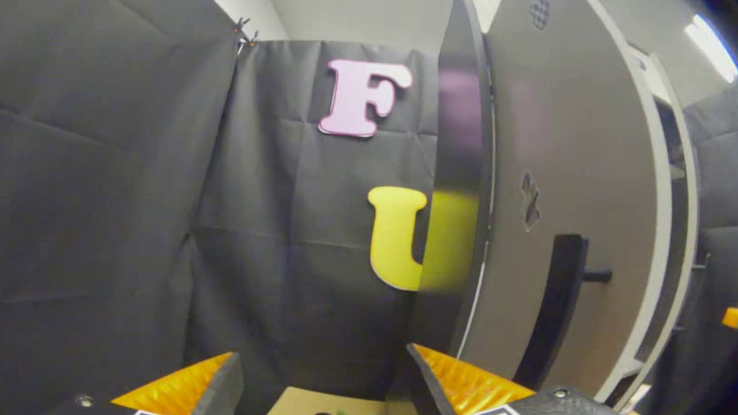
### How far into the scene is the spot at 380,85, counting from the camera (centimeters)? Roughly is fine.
Approximately 96 cm.

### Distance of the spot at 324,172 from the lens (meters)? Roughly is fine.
I'd estimate 0.90 m.

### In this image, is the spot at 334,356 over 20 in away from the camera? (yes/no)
Yes

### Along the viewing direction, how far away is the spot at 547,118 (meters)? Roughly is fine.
Somewhere near 0.26 m.

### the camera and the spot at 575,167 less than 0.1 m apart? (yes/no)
No

